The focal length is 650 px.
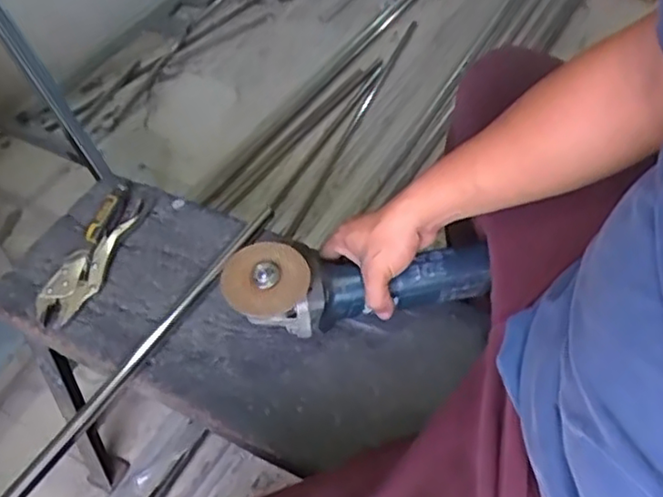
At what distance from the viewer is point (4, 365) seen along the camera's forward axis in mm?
1048

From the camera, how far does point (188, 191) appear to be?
1.36 meters

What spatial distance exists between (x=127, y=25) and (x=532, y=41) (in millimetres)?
924

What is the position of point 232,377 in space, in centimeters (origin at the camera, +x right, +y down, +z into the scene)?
(-10.5, 13.7, 69.9)

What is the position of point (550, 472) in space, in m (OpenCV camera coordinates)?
(0.126, 0.129, 0.376)

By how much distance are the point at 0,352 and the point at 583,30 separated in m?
1.44

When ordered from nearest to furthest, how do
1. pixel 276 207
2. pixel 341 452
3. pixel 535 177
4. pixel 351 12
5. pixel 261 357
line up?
pixel 535 177 < pixel 341 452 < pixel 261 357 < pixel 276 207 < pixel 351 12

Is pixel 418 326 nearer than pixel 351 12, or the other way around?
pixel 418 326

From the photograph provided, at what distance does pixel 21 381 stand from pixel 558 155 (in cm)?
98.9

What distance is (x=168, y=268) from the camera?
0.79 metres

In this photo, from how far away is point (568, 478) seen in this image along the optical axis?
364 millimetres

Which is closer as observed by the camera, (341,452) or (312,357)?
(341,452)

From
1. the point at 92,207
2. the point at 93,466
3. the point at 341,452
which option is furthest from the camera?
the point at 93,466

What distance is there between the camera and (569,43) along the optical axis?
157.8 centimetres

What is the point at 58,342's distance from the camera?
2.465 feet

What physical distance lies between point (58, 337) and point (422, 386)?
0.41 metres

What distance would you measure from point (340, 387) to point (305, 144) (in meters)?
0.84

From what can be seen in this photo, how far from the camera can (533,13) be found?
1593 mm

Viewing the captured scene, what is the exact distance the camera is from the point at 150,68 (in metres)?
1.52

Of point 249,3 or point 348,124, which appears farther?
point 249,3

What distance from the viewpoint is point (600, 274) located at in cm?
38.2

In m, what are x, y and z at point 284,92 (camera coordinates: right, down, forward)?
(-0.108, -0.361, 1.513)

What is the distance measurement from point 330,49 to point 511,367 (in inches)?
50.43
